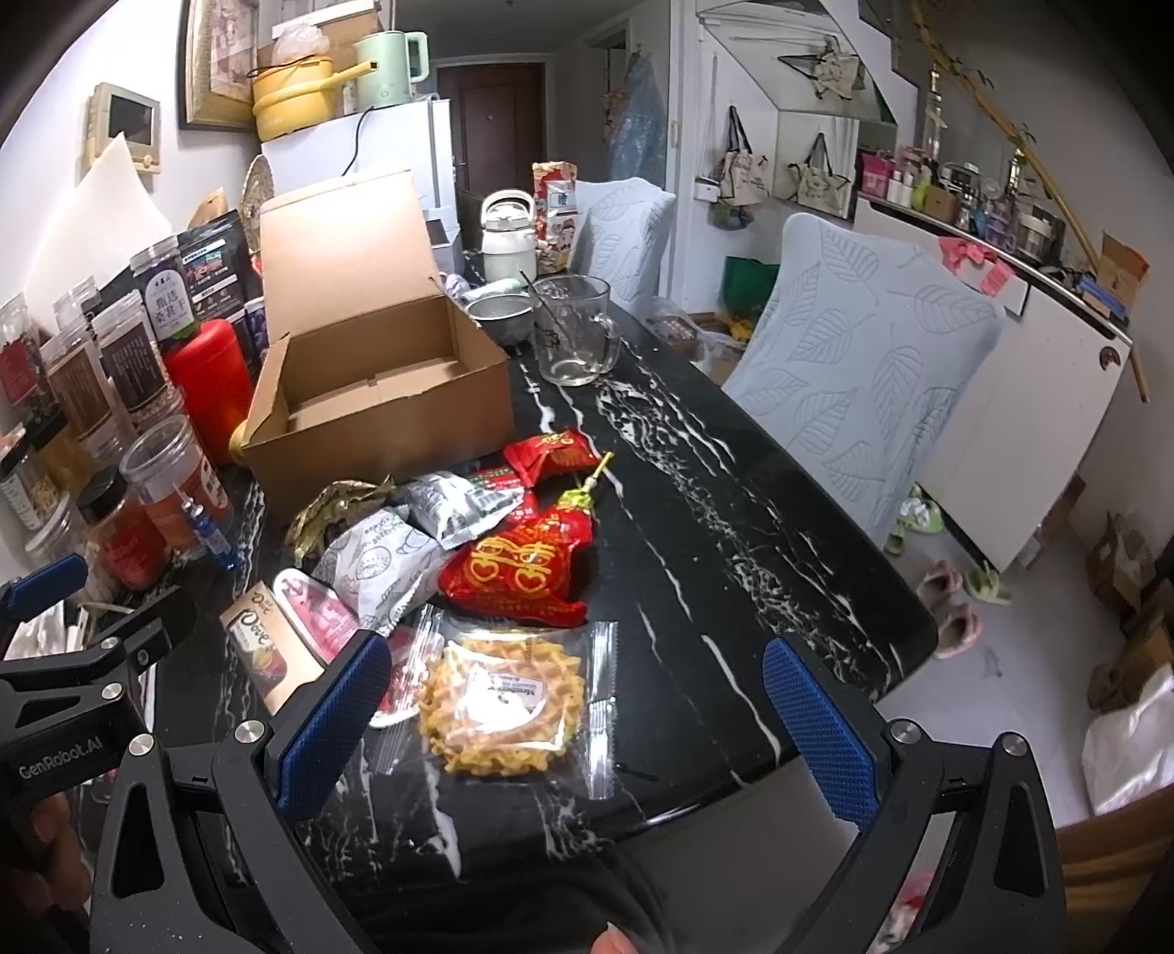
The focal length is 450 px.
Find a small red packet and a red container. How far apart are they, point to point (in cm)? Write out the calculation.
Small red packet: at (564, 452), depth ≈ 36.9 cm
Red container: at (210, 369), depth ≈ 33.9 cm
Gap in the image plane ≈ 38.4 cm
Depth gap = 36.9 - 33.9 = 3.0 cm
Straight-line distance = √(gap in the image plane² + depth gap²) = √(38.4² + 3.0²) = 38.5 cm
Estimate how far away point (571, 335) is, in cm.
44.8
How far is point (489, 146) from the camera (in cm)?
292.4
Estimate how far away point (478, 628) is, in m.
0.279
